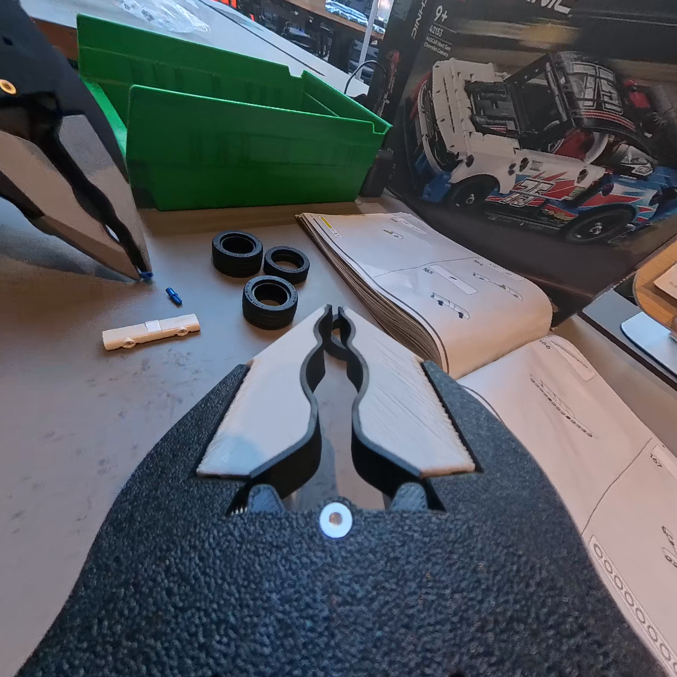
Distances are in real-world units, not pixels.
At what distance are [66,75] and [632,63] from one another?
1.410ft

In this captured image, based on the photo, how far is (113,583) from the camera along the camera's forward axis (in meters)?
0.047

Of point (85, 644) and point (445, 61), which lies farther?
point (445, 61)

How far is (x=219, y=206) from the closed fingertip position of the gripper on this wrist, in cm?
25.1

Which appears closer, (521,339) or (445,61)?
(521,339)

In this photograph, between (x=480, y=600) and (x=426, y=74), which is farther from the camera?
(x=426, y=74)

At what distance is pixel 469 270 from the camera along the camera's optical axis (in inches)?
12.59

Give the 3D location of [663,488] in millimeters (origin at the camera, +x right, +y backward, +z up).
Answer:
(265, -231, -122)

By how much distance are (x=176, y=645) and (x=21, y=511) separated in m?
0.152

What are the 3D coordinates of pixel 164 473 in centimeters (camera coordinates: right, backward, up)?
(-3.9, -6.3, -3.0)

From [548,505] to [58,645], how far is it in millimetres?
86

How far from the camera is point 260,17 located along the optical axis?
2.855m

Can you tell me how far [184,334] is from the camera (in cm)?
20.4

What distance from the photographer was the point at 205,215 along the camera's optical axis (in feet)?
0.999

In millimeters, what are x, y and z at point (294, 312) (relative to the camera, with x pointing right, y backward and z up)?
(-36, -232, 21)

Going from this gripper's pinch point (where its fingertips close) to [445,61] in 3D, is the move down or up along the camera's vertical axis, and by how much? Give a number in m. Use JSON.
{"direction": "up", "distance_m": 0.341}

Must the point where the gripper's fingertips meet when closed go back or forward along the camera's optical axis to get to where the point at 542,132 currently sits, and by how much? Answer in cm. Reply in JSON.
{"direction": "forward", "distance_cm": 15.4}

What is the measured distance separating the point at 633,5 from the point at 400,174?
271 millimetres

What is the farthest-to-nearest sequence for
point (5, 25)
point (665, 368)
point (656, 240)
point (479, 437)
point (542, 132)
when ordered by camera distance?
1. point (665, 368)
2. point (542, 132)
3. point (656, 240)
4. point (5, 25)
5. point (479, 437)

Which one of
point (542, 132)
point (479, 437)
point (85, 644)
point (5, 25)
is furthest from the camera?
point (542, 132)

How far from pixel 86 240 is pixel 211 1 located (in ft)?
5.139

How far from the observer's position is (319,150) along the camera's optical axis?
328 millimetres

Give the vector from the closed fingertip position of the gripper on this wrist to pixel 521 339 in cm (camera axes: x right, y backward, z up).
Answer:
(18.3, -13.1, -1.5)

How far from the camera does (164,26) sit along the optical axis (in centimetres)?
47.8

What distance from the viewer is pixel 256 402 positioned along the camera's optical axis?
0.081m

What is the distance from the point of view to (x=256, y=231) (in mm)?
312

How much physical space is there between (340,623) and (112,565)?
4.0 centimetres
